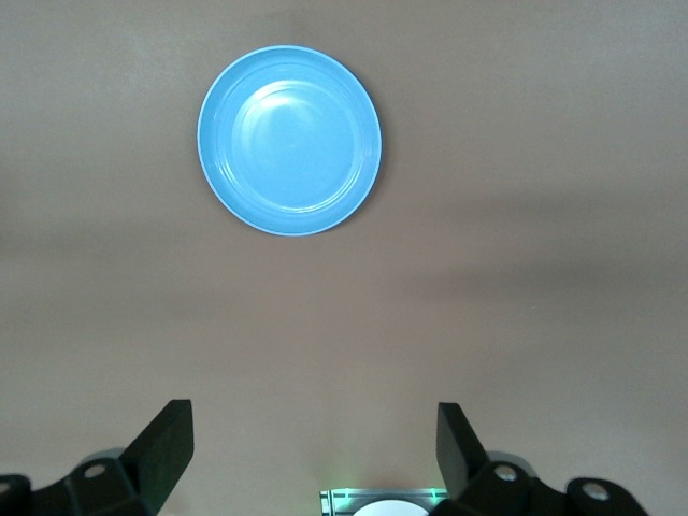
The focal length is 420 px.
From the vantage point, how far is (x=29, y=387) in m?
0.596

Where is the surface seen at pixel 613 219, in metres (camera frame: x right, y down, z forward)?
(0.311, -0.046, 0.481)

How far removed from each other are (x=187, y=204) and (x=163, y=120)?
0.319 ft

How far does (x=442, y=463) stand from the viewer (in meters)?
0.139

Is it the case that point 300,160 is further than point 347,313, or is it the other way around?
point 347,313

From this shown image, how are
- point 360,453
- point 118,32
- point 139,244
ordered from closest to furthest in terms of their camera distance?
point 118,32 → point 139,244 → point 360,453

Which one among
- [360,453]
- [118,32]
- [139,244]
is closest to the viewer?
[118,32]

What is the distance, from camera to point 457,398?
0.572 m

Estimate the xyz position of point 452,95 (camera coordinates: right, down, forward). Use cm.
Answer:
(11.3, -17.7, 44.5)

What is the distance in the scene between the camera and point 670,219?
0.478 metres

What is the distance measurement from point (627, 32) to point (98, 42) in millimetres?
552

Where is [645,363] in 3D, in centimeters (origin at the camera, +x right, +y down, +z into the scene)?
(39.3, 13.7, 54.1)

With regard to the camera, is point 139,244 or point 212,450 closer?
point 139,244

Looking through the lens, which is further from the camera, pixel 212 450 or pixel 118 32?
pixel 212 450

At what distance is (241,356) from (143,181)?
10.07 inches

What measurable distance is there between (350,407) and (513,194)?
0.356 m

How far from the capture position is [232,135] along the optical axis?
0.459m

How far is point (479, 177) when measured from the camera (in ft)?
1.550

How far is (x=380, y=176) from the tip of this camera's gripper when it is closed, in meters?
0.352

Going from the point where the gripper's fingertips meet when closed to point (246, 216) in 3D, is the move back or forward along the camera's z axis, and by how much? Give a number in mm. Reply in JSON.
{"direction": "forward", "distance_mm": 320}

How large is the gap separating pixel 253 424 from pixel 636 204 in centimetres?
57.3

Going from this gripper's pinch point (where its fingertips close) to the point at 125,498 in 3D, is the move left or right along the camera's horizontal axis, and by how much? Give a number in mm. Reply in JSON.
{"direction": "left", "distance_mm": 40}

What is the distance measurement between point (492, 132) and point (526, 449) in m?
0.449

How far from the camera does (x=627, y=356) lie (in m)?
0.539

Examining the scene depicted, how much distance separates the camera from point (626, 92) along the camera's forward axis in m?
0.437

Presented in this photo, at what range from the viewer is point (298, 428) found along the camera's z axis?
60.1cm

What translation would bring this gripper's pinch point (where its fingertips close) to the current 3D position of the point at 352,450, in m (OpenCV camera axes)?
(0.019, 0.222, 0.447)
